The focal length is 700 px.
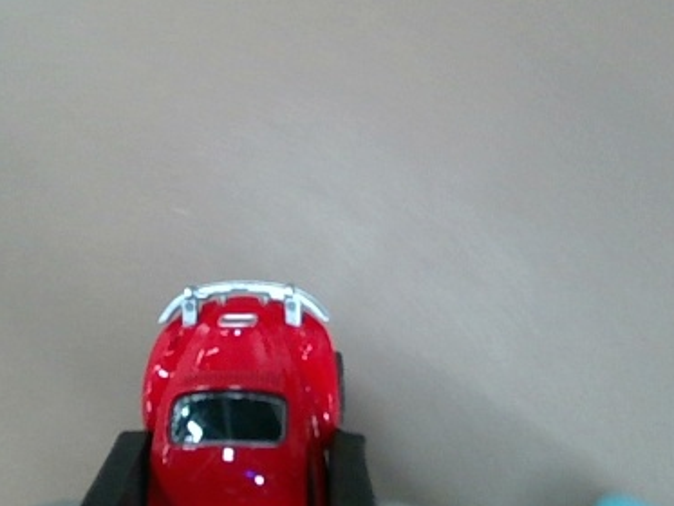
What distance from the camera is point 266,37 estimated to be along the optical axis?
319 mm

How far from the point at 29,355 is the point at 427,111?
21.0cm

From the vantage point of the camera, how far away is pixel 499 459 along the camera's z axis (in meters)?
0.303

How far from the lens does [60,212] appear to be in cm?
31.2

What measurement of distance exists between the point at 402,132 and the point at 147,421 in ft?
0.651

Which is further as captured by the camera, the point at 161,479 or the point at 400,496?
the point at 400,496

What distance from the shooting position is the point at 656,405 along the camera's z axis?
30.4 centimetres

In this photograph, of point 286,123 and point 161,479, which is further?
point 286,123

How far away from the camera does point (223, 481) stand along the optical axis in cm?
13.9

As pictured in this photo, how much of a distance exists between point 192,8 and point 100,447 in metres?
0.204

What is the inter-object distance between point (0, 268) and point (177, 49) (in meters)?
0.130

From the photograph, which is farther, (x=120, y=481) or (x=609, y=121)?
(x=609, y=121)

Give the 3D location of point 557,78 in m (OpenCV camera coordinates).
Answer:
(0.098, -0.078, 0.316)

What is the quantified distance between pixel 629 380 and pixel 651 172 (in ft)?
0.296

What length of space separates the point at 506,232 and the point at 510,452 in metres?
0.093

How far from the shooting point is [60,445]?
304 mm

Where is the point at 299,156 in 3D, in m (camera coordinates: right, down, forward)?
(-0.018, -0.044, 0.314)

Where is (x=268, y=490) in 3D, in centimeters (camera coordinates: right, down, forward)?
(-1.4, 4.7, 14.0)

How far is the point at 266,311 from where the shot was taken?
6.32 inches

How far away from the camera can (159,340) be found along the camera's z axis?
0.523 ft

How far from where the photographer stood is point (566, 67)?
31.7 cm
